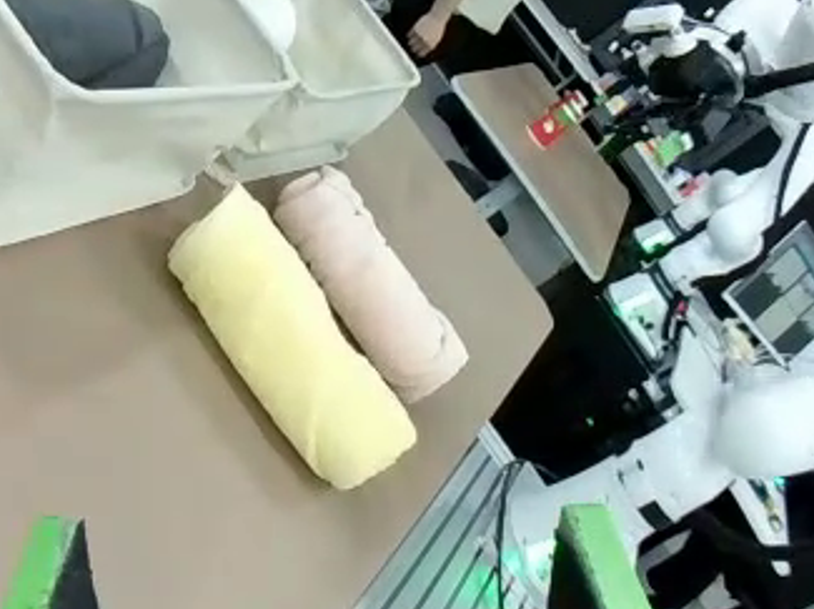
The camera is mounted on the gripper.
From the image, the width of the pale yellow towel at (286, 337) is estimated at 8 cm.
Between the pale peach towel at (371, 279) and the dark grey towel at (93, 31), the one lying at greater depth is the pale peach towel.
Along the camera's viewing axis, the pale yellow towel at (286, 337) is 60 cm out.
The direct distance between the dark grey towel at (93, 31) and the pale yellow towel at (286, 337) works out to 25 cm.
